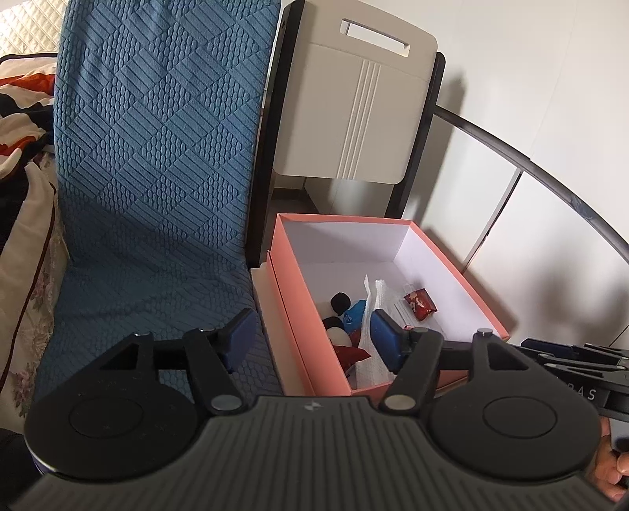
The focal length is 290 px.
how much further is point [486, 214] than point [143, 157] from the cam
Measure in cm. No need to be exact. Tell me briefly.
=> 14 cm more distance.
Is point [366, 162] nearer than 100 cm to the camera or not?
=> Yep
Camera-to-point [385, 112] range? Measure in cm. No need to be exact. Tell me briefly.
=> About 51 cm from the camera.
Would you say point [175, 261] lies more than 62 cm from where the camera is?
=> Nope
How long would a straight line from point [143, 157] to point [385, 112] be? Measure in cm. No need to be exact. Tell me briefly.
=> Around 44 cm.
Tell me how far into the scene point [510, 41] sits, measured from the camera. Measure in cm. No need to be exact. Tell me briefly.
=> Depth: 42 cm.
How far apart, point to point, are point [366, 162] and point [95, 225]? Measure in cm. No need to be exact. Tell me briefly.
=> Approximately 52 cm.
